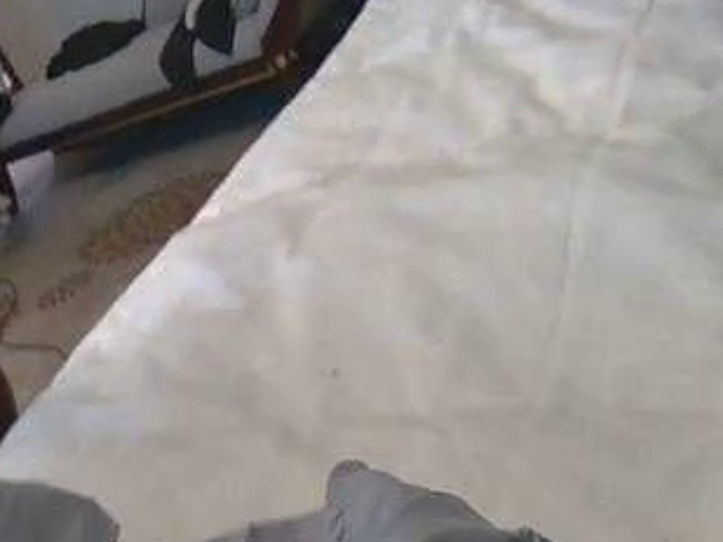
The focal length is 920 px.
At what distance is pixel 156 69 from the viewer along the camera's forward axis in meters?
3.279

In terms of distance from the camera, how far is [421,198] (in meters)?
0.684

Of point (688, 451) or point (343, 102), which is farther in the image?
point (343, 102)

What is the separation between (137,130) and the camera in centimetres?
415.3

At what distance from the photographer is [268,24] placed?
3047 millimetres

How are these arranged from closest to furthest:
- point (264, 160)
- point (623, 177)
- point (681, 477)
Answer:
point (681, 477) < point (623, 177) < point (264, 160)

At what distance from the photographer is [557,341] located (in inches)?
20.14

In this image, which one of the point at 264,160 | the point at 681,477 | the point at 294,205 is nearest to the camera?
the point at 681,477

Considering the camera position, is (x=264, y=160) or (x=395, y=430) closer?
(x=395, y=430)

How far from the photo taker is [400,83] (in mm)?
997

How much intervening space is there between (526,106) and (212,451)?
16.37 inches

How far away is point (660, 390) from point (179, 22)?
3.102 meters

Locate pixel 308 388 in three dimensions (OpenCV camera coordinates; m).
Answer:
(-0.033, 0.072, 0.557)

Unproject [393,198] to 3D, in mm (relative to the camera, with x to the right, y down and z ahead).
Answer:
(21, -52, 705)

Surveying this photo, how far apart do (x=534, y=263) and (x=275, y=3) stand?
2.607 m

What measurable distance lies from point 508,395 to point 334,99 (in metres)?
0.613

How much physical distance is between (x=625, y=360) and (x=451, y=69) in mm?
544

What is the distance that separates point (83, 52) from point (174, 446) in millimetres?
3774

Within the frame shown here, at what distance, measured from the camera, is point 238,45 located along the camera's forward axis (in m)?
3.113

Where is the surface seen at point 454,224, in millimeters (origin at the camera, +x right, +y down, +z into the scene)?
(59, -30, 638)

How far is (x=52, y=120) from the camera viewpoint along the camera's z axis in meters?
3.559

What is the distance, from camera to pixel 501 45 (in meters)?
0.967

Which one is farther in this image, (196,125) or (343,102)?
(196,125)
